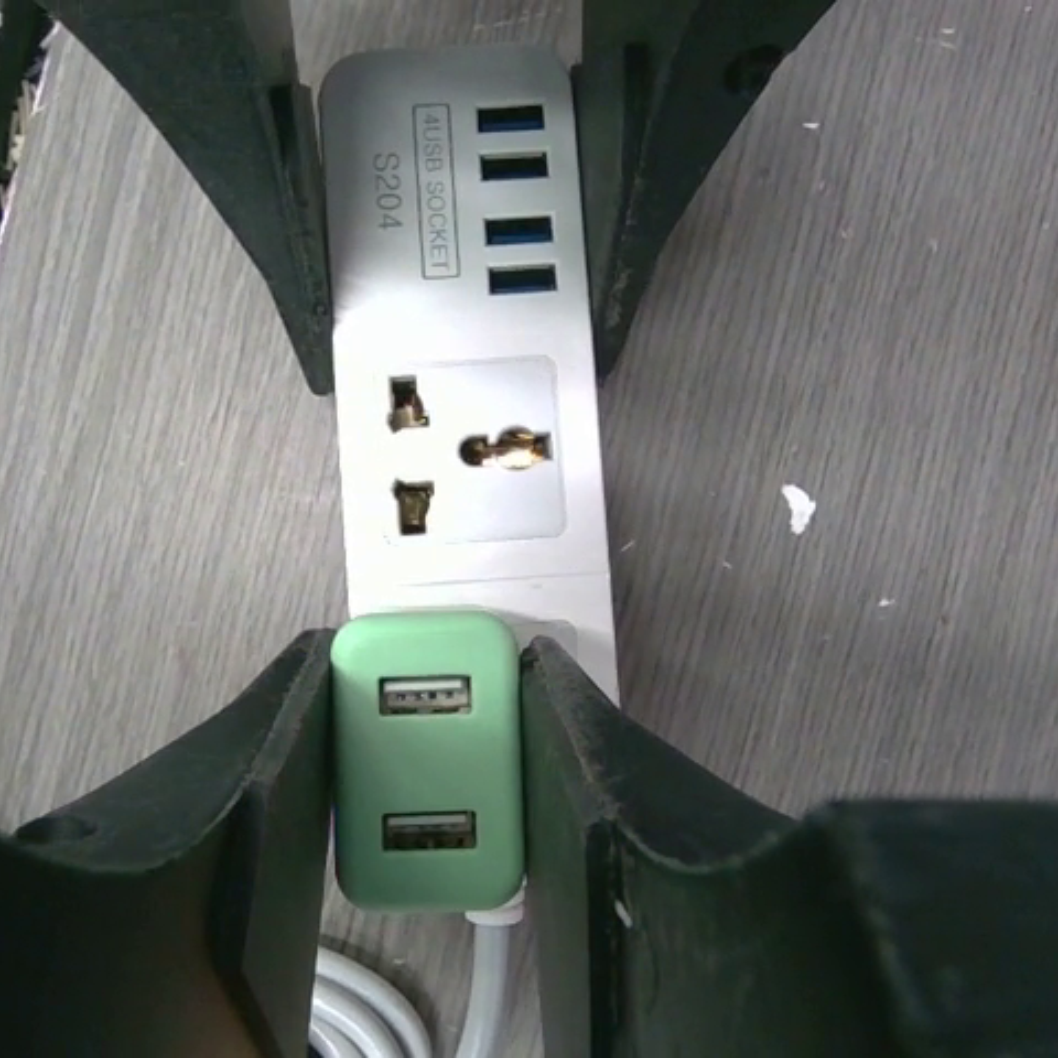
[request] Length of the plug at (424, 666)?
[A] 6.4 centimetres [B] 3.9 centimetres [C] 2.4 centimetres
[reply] [B]
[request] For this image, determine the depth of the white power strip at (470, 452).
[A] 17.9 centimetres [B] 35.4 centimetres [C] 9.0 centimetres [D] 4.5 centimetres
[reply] [A]
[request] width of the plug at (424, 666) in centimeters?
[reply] 2.5 centimetres
